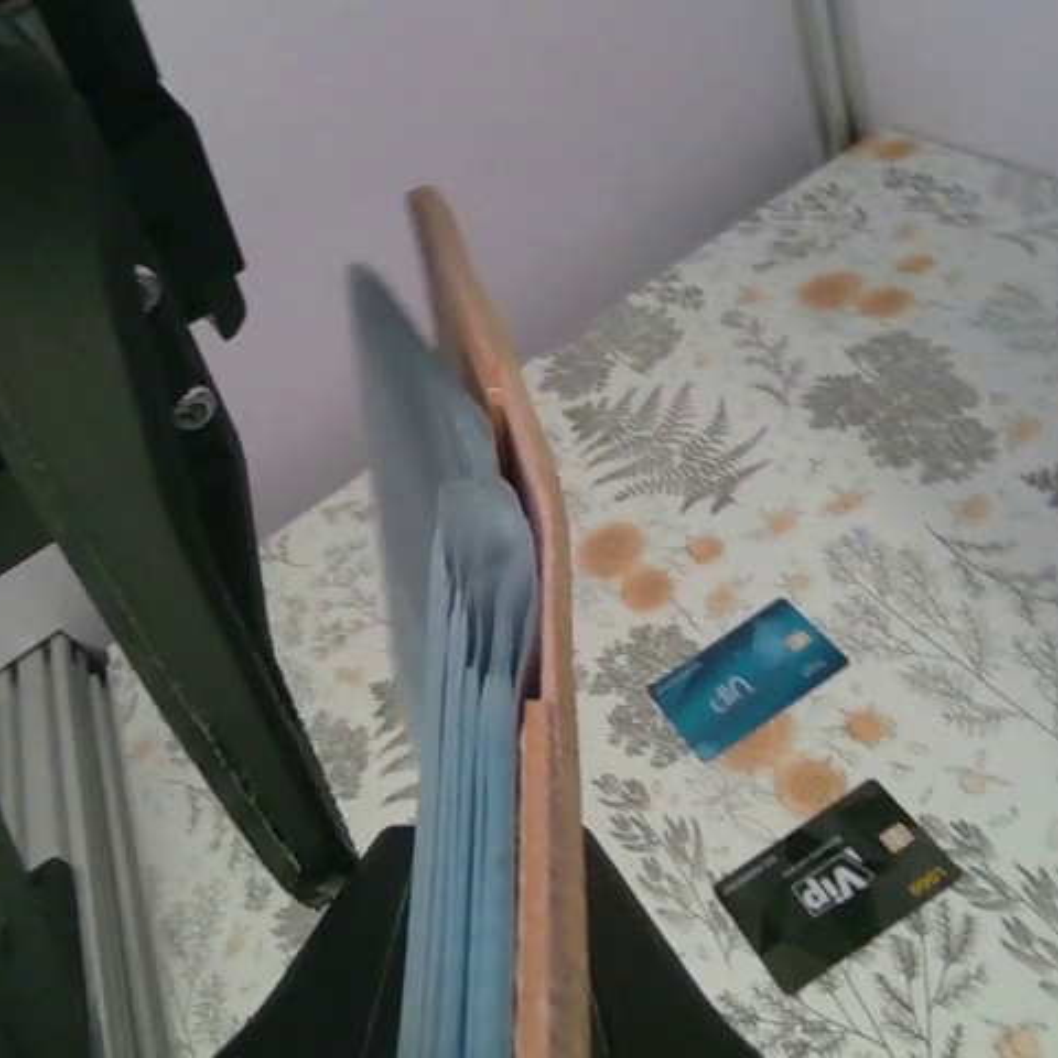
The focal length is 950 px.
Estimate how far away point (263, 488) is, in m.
0.722
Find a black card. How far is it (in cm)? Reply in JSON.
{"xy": [840, 880], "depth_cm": 38.8}
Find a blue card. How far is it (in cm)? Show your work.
Pixel: (748, 677)
Edges: (674, 727), (817, 627)
Apparent span = sqrt((817 - 674)^2 + (727 - 627)^2) = 174 px
Real span ≈ 8.6 cm
Distance from the camera = focal length * real span / apparent span = 950 * 8.6 / 174 = 47.0 cm
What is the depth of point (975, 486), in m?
0.482
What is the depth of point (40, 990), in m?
0.088
